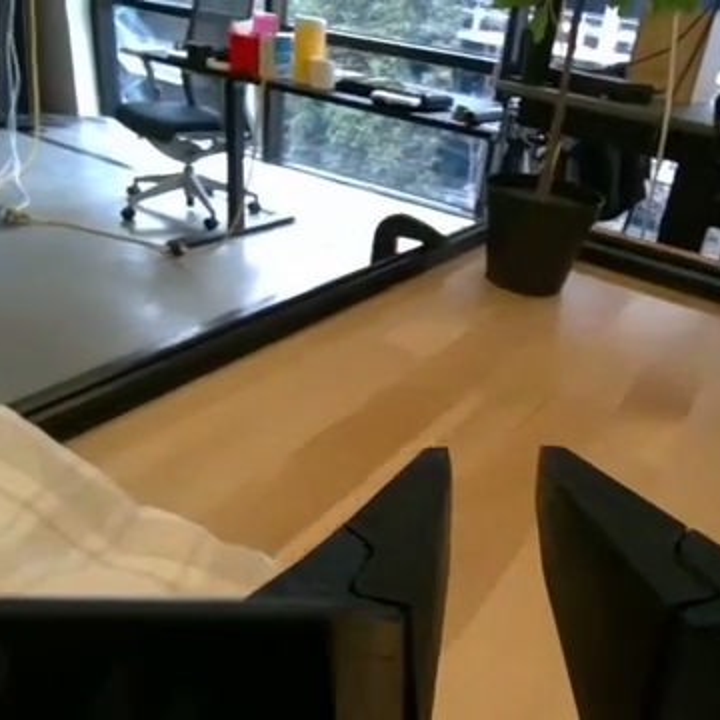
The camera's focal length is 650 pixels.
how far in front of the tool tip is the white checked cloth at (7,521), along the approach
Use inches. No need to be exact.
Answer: approximately 5 inches
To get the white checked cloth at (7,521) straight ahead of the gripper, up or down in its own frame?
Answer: down
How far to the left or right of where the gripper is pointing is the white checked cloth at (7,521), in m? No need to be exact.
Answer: left: 0.18 meters
